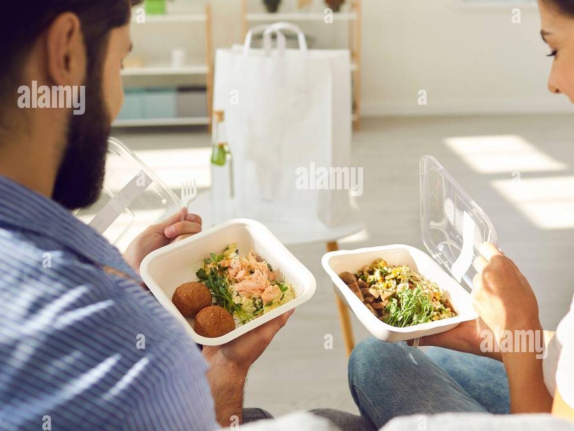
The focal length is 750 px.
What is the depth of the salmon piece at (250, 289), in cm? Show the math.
Edge pixels: (233, 285), (267, 286)
True span ≈ 5.7 cm
Apparent span = √((267 - 233)² + (286 - 285)²) = 34 px
Distance from the camera = focal length · true span / apparent span = 750 · 5.7 / 34 = 125.7 cm
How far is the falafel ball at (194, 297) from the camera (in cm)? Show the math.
Edge pixels: (177, 309), (207, 287)
True span ≈ 6.1 cm
Apparent span = √((207 - 177)² + (309 - 287)²) = 37 px
Distance from the camera = focal length · true span / apparent span = 750 · 6.1 / 37 = 123.6 cm
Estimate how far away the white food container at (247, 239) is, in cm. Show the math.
Edge pixels: (166, 310), (287, 249)
True span ≈ 24.4 cm
Apparent span = √((287 - 166)² + (310 - 249)²) = 136 px
Distance from the camera = focal length · true span / apparent span = 750 · 24.4 / 136 = 134.6 cm
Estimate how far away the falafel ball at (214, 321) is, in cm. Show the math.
Edge pixels: (192, 326), (235, 326)
True span ≈ 6.7 cm
Apparent span = 235 - 192 = 43 px
Distance from the camera = focal length · true span / apparent span = 750 · 6.7 / 43 = 116.9 cm
